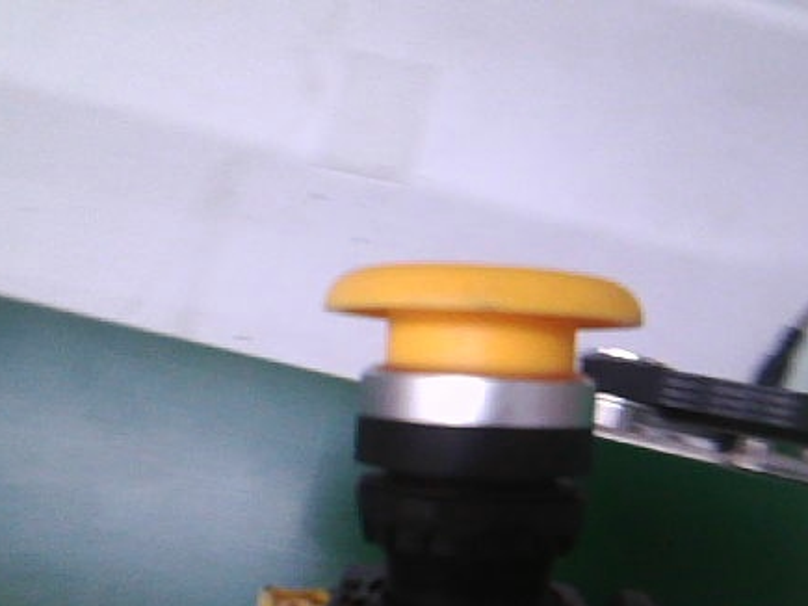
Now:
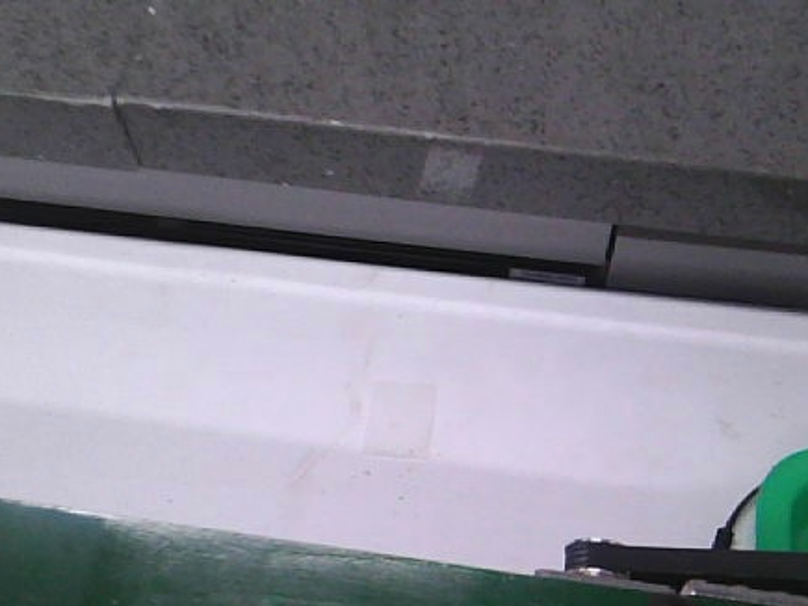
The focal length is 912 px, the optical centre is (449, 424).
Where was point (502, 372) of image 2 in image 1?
[527, 55]
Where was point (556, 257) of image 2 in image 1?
out of view
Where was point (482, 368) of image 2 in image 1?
[498, 45]
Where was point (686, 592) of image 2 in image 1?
[747, 463]
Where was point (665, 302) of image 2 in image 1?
out of view
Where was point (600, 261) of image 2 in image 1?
out of view
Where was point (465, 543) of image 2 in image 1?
hidden
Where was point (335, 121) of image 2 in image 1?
out of view
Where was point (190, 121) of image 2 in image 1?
out of view
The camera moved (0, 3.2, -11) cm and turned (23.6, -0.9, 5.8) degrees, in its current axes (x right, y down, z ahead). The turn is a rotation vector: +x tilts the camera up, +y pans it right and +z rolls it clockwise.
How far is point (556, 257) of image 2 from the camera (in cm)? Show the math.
Same point in image 1: out of view, so can't triangulate
Depth by eye ~ 45.8 cm
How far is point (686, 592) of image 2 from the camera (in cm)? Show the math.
Same point in image 1: (747, 463)
Lens distortion: small
Without the rotation = (747, 463) rotated by (-23.6, 0.9, -5.8) degrees = (818, 834)
Disparity in y = 834 - 592 = 242 px
Pixels from centre = 834 - 424 = 410 px
Depth = (focal length * move down - pixels from centre * move ahead) / disparity = (912 * 3.2 - 410 * (-11)) / 242 = (2918.4 - (-4510)) / 242 = 7428.4 / 242 = 30.7 cm
